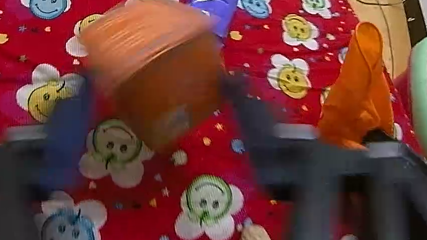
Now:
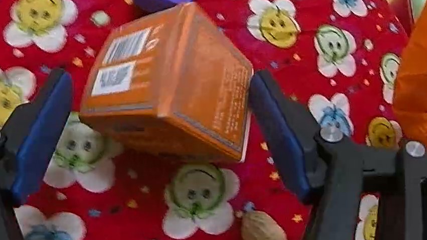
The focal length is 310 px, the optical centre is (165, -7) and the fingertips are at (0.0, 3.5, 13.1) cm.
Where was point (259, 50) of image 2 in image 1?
[274, 96]
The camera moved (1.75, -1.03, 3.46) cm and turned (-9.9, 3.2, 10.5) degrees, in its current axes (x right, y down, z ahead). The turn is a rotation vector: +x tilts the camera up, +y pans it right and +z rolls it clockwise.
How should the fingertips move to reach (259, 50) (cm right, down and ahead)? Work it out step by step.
Match in image 1: (274, 96)
Lens distortion: too large to triangulate
Estimated depth ≈ 17.1 cm
Right of the camera ≈ 5.4 cm
Down from the camera ≈ 3.3 cm
Offset = (right, down, depth) - fingertips = (5.4, 3.3, 17.1) - (0.0, 3.5, 13.1) = (5.4, -0.2, 4.0) cm
Would the fingertips close on that exact spot? no
